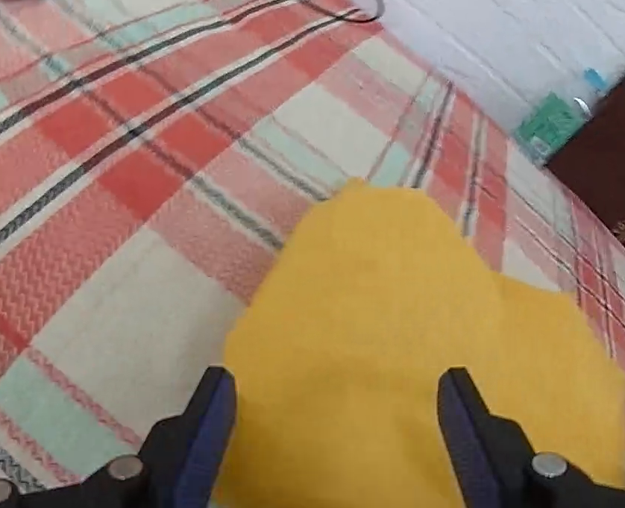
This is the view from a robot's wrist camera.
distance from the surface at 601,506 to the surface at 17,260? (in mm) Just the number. 213
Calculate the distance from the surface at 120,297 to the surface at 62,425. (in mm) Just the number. 64
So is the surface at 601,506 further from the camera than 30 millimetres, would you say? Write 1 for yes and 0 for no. 1
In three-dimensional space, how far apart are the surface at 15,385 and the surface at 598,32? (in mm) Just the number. 685
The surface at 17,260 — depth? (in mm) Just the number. 168
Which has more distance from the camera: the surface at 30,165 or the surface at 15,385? surface at 30,165
